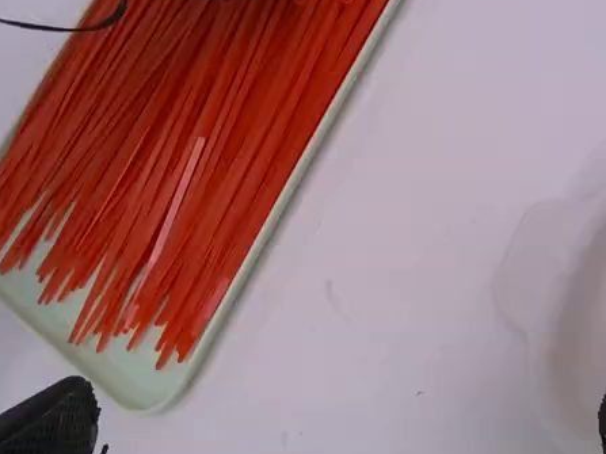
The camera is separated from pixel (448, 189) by 29.3 cm.
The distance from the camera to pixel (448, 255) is 28.3 cm.
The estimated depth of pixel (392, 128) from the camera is 31.7 cm.
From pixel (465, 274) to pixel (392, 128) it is 10.0 cm.
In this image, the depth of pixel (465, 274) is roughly 27.6 cm.
